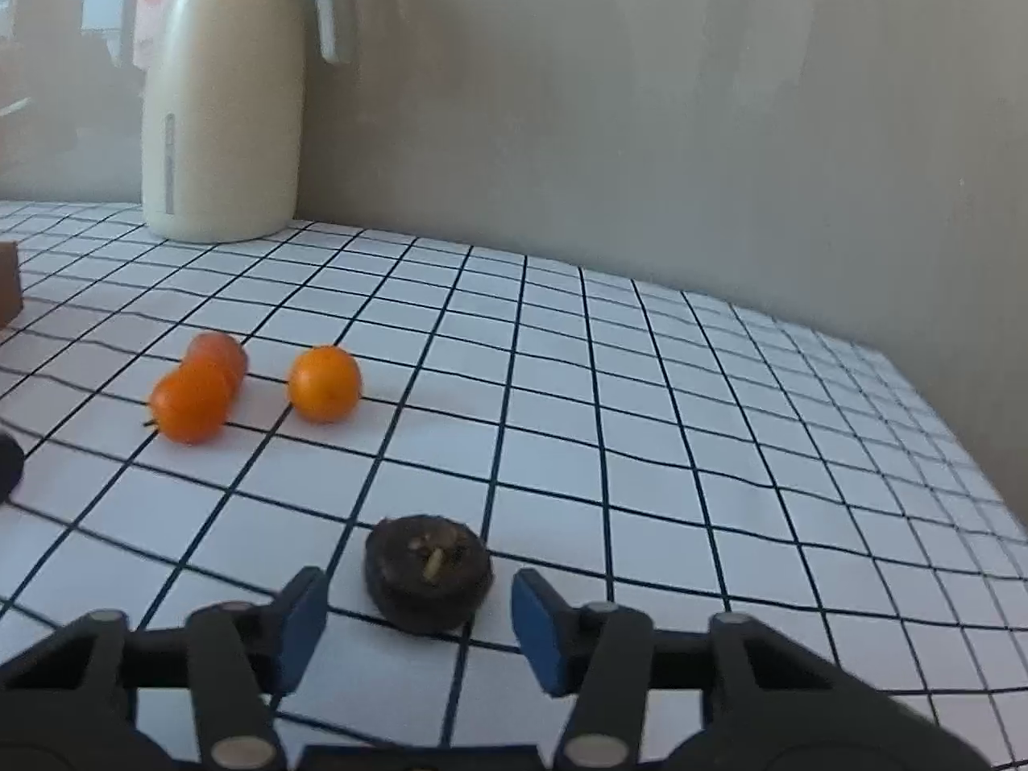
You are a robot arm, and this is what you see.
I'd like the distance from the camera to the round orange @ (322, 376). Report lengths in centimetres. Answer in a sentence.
That's 25 centimeters.

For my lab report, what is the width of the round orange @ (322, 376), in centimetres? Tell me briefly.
Probably around 3 centimeters.

